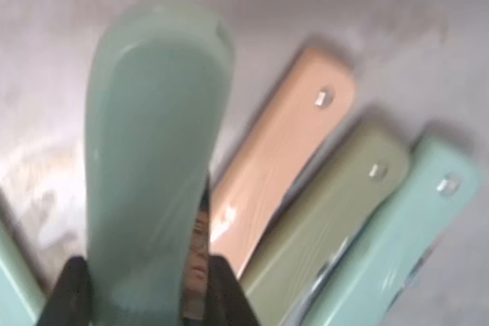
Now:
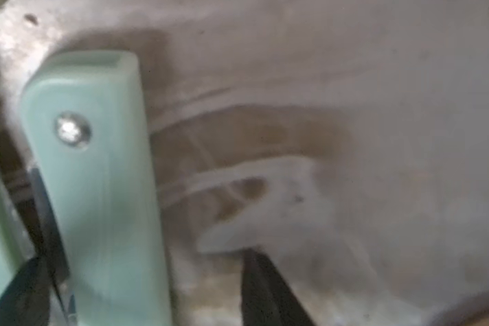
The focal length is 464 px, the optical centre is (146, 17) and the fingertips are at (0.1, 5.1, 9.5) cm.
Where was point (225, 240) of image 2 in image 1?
[51, 232]
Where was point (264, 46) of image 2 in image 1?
[15, 124]
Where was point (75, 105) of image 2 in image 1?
out of view
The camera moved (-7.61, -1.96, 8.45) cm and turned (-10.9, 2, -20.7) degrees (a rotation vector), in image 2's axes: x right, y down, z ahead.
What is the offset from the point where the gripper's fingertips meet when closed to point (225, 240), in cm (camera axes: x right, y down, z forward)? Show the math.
Match in image 1: (51, 232)
Lens distortion: small
Corrected for the turn = (51, 232) rotated by (10.9, -2, 20.7) degrees = (-11, 89)
Parallax in x = -11 − 225 = -236 px
Pixels from centre = -11 − 146 = -157 px
Depth = (focal length × move right − pixels from centre × move ahead) / parallax = (464 × (-7.61) − (-157) × 8.45) / (-236) = (-3531.04 − (-1326.65)) / (-236) = -2204.39 / (-236) = 9.3 cm
Right of the camera ≈ 1.6 cm
Down from the camera ≈ 4.2 cm
Offset = (right, down, depth) − fingertips = (1.6, 4.2, 9.3) − (0.1, 5.1, 9.5) = (1.5, -0.9, -0.2) cm
Between the fingers? yes
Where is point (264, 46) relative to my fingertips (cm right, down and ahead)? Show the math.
Match in image 1: (15, 124)
Lens distortion: small
Corrected for the turn = (15, 124) rotated by (10.9, -2, 20.7) degrees = (-14, -19)
Parallax in x = -14 − 264 = -278 px
Pixels from centre = -14 − 146 = -160 px
Depth = (focal length × move right − pixels from centre × move ahead) / parallax = (464 × (-7.61) − (-160) × 8.45) / (-278) = (-3531.04 − (-1352)) / (-278) = -2179.04 / (-278) = 7.8 cm
Right of the camera = (x − centre x) × depth / focal length = (264 − 146) × 7.8 / 464 = 2.0 cm
Down from the camera = (y − centre y) × depth / focal length = (46 − 17) × 7.8 / 464 = 0.5 cm
Offset = (right, down, depth) − fingertips = (2.0, 0.5, 7.8) − (0.1, 5.1, 9.5) = (1.9, -4.6, -1.7) cm
Between the fingers? no
